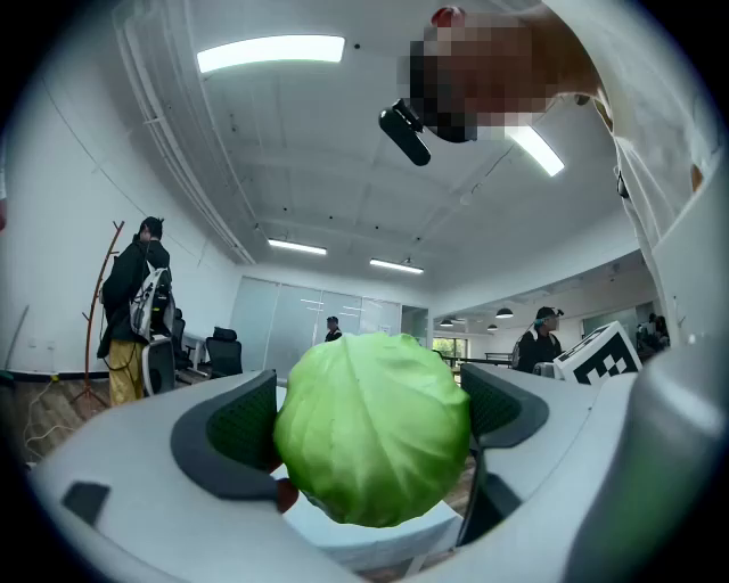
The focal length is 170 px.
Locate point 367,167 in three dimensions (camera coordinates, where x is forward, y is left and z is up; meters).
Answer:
(2.285, -0.024, 1.841)

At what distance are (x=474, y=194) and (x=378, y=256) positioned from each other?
275.6 cm

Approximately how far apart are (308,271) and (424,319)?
133.70 inches

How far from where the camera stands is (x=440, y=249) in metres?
4.061

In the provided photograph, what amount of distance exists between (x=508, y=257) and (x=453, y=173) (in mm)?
1788

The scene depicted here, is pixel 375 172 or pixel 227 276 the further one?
pixel 227 276

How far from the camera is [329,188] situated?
107.59 inches

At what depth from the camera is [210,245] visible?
2514mm

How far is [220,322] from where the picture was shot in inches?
120.95

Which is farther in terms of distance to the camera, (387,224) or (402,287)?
(402,287)

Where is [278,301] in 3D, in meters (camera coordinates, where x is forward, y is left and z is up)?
(3.739, 2.029, -0.279)

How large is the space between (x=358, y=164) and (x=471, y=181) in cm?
177.1

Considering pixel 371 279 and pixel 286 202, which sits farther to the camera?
pixel 371 279

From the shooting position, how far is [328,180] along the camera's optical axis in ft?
8.413

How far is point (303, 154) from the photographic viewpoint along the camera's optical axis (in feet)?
6.863

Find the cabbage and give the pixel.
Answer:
(374, 438)

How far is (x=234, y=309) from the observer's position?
11.127 ft

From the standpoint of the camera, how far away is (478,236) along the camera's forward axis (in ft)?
10.910
